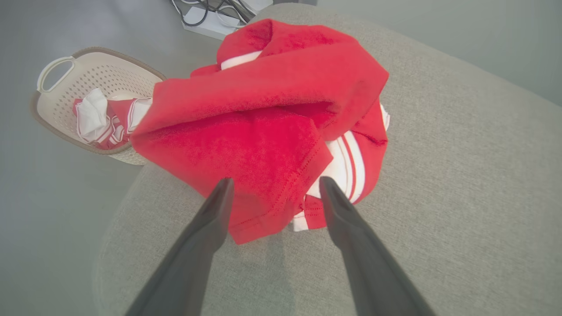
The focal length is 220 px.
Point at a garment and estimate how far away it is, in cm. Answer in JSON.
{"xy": [240, 122], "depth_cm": 14.5}
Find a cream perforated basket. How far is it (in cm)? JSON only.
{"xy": [104, 69], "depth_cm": 57.1}
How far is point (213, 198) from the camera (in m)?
0.09
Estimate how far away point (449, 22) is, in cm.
49.6
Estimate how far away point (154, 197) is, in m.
0.22
